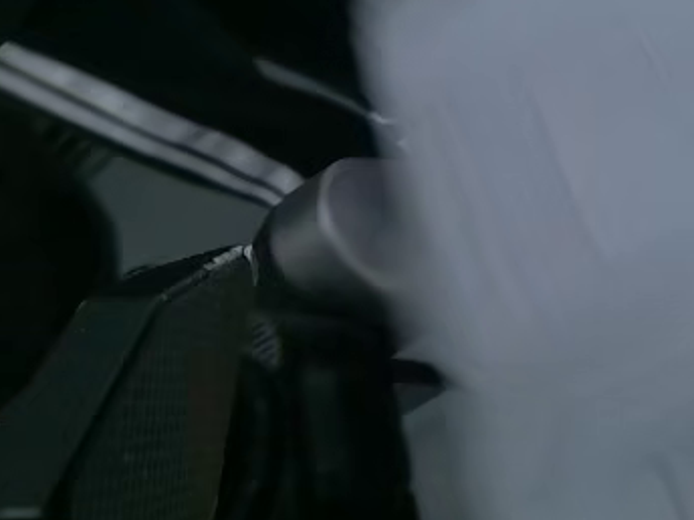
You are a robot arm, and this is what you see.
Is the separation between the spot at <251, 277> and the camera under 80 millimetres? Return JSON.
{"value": false}

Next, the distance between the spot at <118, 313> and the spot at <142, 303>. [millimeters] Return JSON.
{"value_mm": 2}

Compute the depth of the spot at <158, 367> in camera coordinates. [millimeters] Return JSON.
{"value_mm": 74}

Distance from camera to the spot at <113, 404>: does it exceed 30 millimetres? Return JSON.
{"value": true}

